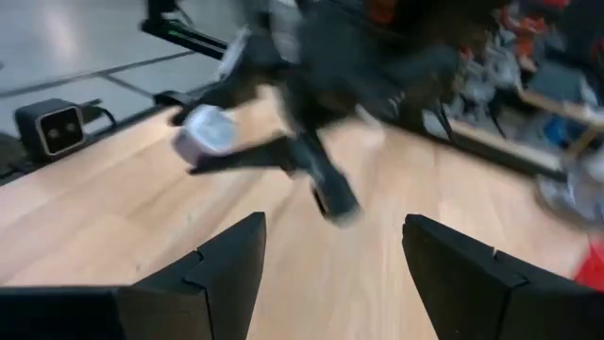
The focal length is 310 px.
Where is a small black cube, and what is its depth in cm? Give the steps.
Pixel: (49, 121)
Endpoints: (44, 101), (59, 157)
Span in pixels = sqrt((59 - 44)^2 + (157 - 101)^2) = 58 px
True span ≈ 5.6 cm
Depth = focal length * true span / span in pixels = 310 * 5.6 / 58 = 29.9 cm
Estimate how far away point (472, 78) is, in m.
2.009
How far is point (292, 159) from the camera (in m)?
0.205
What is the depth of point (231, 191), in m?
0.347
